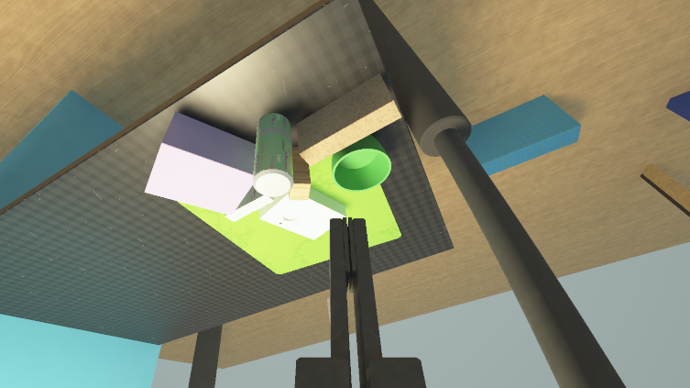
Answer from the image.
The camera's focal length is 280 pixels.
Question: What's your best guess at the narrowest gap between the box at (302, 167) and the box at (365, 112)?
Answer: Approximately 2 cm.

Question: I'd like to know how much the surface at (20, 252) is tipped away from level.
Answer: Approximately 0 degrees.

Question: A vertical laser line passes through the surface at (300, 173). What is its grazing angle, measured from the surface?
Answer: Approximately 0 degrees.

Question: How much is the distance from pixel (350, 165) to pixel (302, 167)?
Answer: Approximately 11 cm.

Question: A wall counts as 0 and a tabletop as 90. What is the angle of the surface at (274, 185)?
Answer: Approximately 90 degrees.

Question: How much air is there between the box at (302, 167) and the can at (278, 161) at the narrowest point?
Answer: Approximately 2 cm.

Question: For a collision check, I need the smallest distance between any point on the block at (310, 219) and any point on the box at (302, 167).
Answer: Approximately 4 cm.

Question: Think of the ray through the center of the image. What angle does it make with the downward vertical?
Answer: Approximately 50 degrees.

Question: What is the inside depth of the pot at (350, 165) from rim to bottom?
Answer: Approximately 5 cm.

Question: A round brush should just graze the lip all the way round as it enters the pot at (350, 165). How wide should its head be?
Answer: Approximately 9 cm.

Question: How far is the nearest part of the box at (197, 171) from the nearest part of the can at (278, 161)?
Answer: Approximately 2 cm.

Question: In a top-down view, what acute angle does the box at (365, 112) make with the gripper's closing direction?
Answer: Approximately 31 degrees.

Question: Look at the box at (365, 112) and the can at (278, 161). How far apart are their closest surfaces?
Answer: Approximately 1 cm.

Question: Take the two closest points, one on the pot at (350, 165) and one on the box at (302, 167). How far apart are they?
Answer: Approximately 4 cm.

